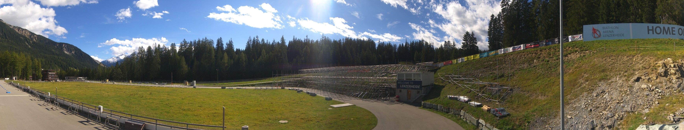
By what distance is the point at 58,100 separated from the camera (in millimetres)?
19885

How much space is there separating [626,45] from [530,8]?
1984 centimetres

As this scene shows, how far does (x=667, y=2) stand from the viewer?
1481 inches

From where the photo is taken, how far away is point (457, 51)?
62.6 m

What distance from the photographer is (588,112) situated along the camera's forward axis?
16.4m

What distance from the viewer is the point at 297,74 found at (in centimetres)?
5283

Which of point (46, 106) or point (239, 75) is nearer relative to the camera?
point (46, 106)

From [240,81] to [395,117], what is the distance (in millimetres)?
48566

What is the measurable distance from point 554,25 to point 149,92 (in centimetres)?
4943

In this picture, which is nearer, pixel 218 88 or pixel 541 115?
pixel 541 115

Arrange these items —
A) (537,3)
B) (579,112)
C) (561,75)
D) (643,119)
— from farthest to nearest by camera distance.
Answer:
(537,3) > (579,112) > (643,119) > (561,75)

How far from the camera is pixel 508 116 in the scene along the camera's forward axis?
784 inches

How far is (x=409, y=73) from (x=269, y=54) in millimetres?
39285

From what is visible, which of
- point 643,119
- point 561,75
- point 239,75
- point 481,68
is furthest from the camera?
point 239,75

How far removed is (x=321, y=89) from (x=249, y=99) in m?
14.6

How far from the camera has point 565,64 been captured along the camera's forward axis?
1085 inches

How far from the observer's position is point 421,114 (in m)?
21.8

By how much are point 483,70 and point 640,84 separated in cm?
1723

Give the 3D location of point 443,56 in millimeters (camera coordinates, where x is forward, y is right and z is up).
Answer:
(64865, 18595, 1517)

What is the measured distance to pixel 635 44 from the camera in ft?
95.1

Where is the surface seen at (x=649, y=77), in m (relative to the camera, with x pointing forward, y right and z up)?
(18.00, 14.77, -0.69)

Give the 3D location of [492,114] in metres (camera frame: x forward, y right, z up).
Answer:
(20.59, 8.74, -3.03)

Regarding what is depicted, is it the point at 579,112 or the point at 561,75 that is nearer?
the point at 561,75
